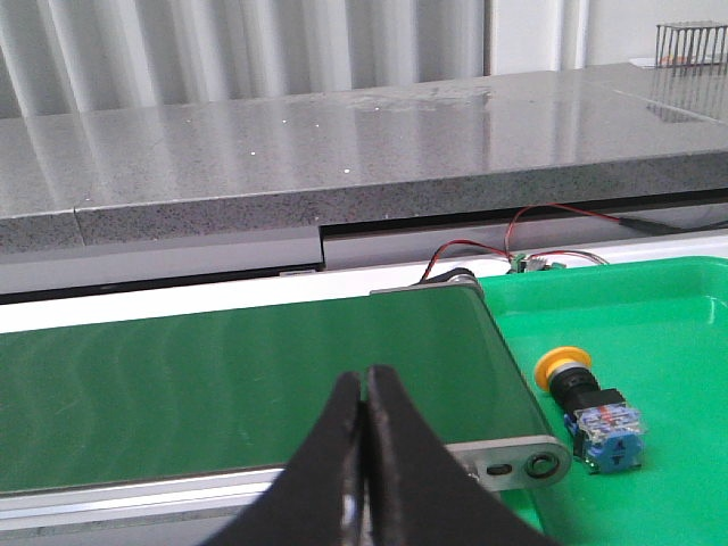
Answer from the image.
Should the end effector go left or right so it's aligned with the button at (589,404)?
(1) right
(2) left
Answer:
1
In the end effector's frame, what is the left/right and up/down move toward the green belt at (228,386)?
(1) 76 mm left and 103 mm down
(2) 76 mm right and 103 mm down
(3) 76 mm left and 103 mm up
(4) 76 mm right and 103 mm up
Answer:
1
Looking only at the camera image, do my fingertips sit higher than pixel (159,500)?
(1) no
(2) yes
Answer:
2
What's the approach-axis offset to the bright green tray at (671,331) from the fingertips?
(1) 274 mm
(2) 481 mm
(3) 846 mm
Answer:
1
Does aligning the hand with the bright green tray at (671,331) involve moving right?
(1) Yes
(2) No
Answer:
1
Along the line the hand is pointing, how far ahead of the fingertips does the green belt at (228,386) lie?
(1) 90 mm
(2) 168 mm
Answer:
2
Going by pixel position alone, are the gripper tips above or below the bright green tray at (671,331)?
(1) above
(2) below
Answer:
2
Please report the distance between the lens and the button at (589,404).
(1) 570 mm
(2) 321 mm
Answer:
2
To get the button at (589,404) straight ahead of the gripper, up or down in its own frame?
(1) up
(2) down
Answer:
2
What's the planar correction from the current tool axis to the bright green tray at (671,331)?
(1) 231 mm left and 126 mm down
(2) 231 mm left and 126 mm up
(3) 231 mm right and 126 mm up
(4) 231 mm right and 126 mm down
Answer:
4
